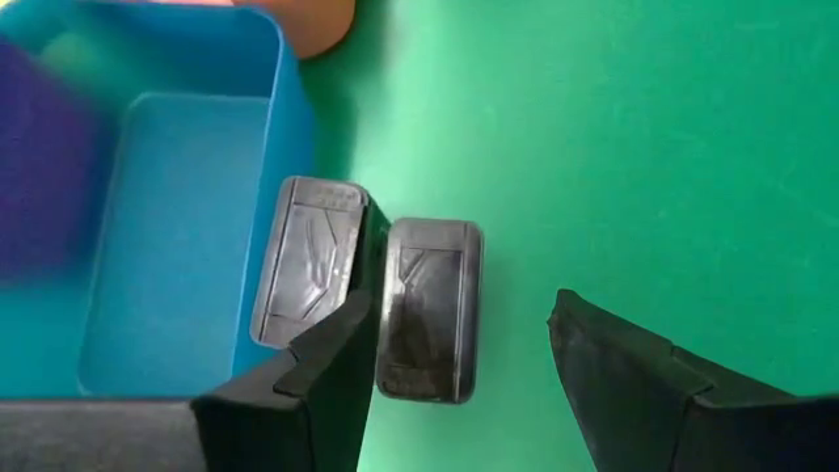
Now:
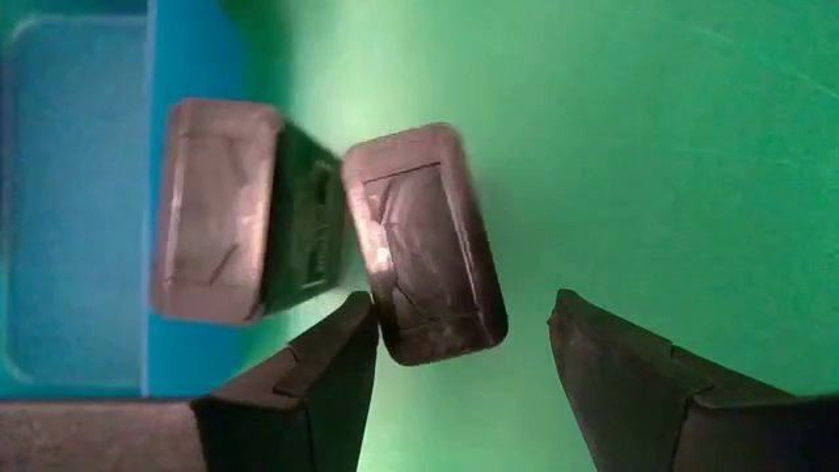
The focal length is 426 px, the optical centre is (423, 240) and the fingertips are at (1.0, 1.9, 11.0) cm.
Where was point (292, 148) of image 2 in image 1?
[370, 218]
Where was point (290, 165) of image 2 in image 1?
[367, 231]
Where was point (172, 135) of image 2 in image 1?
[283, 201]
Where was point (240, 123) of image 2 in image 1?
[338, 198]
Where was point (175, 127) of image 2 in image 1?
[287, 196]
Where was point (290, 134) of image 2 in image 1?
[370, 207]
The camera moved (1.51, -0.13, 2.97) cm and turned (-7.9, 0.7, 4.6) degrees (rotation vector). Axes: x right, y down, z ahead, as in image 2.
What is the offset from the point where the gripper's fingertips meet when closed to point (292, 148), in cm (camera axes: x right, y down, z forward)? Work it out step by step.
Same point in image 1: (370, 218)
Lens distortion: small
With the camera's turn undone = (370, 218) rotated by (7.9, -0.7, -4.6) degrees = (360, 163)
Disparity in x = 360 − 292 = 68 px
Pixels from centre = 360 − 423 = -63 px
Depth = (focal length × move right − pixels from centre × move ahead) ÷ disparity = (426 × 1.51 − (-63) × 2.97) ÷ 68 = (643.26 − (-187.11)) ÷ 68 = 830.37 ÷ 68 = 12.2 cm
Right of the camera = (x − centre x) × depth ÷ focal length = (292 − 423) × 12.2 ÷ 426 = -3.8 cm
Down from the camera = (y − centre y) × depth ÷ focal length = (148 − 240) × 12.2 ÷ 426 = -2.6 cm
Offset = (right, down, depth) − fingertips = (-3.8, -2.6, 12.2) − (1.0, 1.9, 11.0) = (-4.8, -4.5, 1.2) cm
Between the fingers? no
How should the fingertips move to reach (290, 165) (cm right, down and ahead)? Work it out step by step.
Same point in image 1: (367, 231)
Lens distortion: small
With the camera's turn undone = (367, 231) rotated by (7.9, -0.7, -4.6) degrees = (358, 177)
Disparity in x = 358 − 290 = 68 px
Pixels from centre = 358 − 423 = -65 px
Depth = (focal length × move right − pixels from centre × move ahead) ÷ disparity = (426 × 1.51 − (-65) × 2.97) ÷ 68 = (643.26 − (-193.05)) ÷ 68 = 836.31 ÷ 68 = 12.3 cm
Right of the camera = (x − centre x) × depth ÷ focal length = (290 − 423) × 12.3 ÷ 426 = -3.8 cm
Down from the camera = (y − centre y) × depth ÷ focal length = (165 − 240) × 12.3 ÷ 426 = -2.2 cm
Offset = (right, down, depth) − fingertips = (-3.8, -2.2, 12.3) − (1.0, 1.9, 11.0) = (-4.8, -4.1, 1.3) cm
Between the fingers? no
